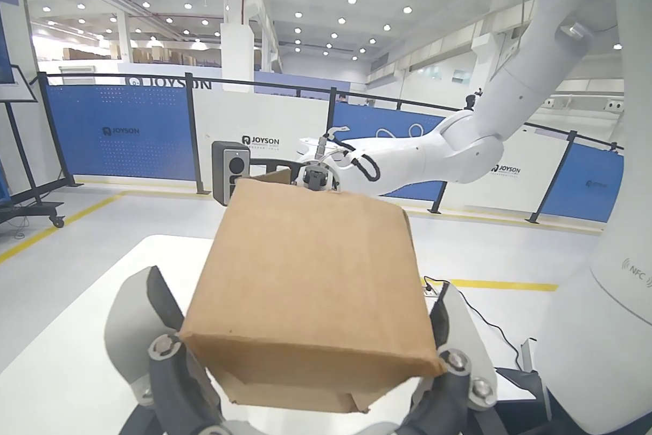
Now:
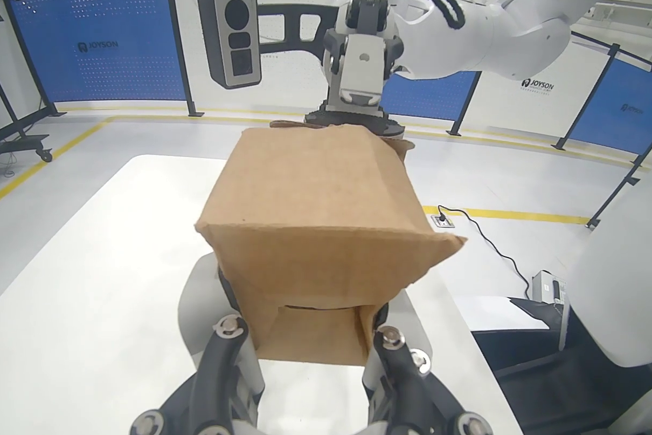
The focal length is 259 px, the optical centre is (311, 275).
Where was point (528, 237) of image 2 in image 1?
[513, 305]
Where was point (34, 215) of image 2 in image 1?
[38, 277]
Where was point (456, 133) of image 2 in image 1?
[436, 211]
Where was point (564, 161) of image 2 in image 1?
[539, 233]
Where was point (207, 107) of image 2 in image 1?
hidden
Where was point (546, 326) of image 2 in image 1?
[533, 396]
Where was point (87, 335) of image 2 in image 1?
[90, 404]
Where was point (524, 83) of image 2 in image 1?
[493, 169]
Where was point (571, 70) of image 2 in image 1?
[535, 156]
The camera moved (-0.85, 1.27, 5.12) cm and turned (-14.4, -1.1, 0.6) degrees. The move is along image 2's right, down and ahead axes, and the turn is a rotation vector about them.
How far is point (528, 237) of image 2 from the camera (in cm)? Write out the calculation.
Match in image 1: (513, 305)
Lens distortion: too large to triangulate
Estimated depth ~ 158.8 cm
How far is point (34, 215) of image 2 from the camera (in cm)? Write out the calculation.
Match in image 1: (38, 277)
Lens distortion: too large to triangulate
Estimated depth ~ 134.1 cm
